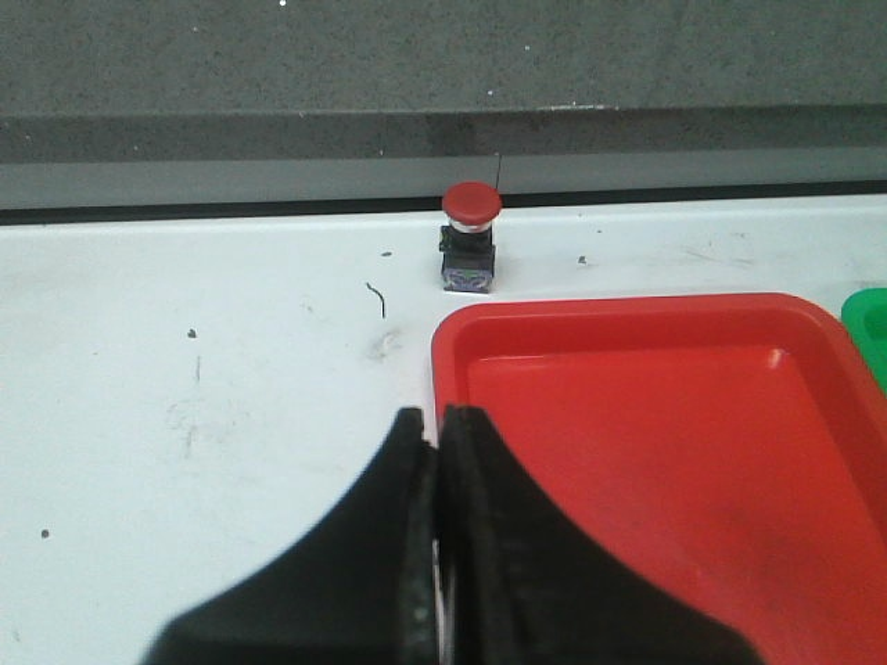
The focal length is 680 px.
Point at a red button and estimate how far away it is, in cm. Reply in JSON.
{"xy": [473, 204], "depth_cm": 43.5}
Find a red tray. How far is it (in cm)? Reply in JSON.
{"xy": [707, 430], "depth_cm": 41.4}
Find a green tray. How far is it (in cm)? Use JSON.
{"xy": [864, 312], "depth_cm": 44.4}
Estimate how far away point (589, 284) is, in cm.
49.3
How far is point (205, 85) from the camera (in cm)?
47.5
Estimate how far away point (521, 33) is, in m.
0.533
